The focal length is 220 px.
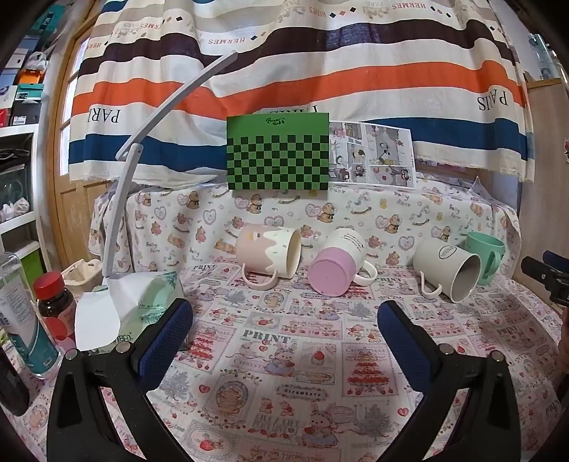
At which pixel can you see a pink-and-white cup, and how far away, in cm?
[336, 265], 28.3 cm

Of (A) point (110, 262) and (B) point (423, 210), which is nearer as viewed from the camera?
(A) point (110, 262)

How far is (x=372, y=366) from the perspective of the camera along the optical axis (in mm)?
177

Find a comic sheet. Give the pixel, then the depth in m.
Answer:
(373, 155), 0.441 m

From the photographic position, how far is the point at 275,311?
10.79 inches

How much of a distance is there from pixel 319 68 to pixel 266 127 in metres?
0.251

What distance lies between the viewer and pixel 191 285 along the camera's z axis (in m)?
0.333

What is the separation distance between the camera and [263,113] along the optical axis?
12.49 inches

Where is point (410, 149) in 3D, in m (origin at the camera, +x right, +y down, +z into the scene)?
(0.309, -0.214, 0.436)

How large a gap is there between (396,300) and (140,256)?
1.769 ft

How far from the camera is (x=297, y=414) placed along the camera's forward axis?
132 millimetres

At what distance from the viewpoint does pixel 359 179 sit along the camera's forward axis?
17.50 inches

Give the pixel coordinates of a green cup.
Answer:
[485, 254]

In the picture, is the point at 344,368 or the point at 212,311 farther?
the point at 212,311

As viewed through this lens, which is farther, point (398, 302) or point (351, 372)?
point (398, 302)

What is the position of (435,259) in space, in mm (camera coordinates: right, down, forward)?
(248, 35, 292)

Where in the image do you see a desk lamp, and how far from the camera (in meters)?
(121,199), 0.246 meters

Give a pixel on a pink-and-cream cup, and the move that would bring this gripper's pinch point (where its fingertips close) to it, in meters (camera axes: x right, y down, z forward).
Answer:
(269, 253), offset (-0.021, -0.011, 0.197)

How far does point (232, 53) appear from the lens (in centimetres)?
22.1

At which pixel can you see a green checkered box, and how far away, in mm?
[277, 151], 338 mm

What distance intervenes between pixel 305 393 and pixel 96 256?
2.114 feet

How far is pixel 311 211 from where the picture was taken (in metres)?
0.389

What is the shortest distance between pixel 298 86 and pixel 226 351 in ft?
1.602
